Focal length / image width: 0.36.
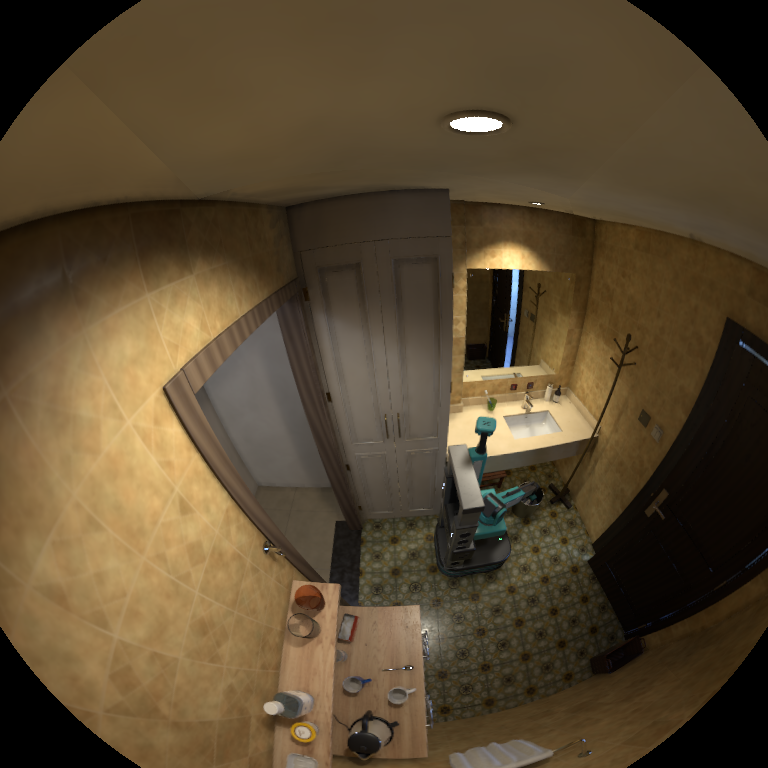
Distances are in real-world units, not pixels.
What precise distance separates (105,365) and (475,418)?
2.257m

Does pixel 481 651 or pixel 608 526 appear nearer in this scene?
pixel 481 651

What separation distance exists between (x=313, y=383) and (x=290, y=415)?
35.19 inches

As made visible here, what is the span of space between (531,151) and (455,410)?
2.040 m

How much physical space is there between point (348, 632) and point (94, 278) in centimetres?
144.0

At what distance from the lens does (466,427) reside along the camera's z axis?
6.840ft

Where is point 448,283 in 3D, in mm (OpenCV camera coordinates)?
(291, -453, 1156)

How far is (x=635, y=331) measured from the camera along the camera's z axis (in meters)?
1.274

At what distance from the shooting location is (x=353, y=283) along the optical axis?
115.9 centimetres

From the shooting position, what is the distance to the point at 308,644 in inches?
21.35

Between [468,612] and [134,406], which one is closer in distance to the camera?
[134,406]

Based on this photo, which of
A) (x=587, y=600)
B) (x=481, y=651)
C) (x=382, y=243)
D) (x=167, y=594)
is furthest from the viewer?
(x=587, y=600)

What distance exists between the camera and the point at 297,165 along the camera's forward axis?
407mm

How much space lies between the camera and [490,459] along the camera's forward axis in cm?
184.7

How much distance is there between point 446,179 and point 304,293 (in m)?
0.780

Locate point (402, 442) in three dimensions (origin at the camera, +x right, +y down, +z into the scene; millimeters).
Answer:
(116, 365, 1681)

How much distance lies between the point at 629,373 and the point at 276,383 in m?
2.604

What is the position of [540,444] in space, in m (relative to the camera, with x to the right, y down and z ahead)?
(1.190, 0.460, 1.813)

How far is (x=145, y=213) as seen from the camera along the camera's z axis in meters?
0.280

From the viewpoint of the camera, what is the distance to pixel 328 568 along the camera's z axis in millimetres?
1886

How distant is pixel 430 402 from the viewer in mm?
1516

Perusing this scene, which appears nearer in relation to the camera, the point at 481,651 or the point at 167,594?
the point at 167,594

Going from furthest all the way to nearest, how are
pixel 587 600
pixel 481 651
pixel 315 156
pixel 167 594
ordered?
pixel 587 600, pixel 481 651, pixel 315 156, pixel 167 594
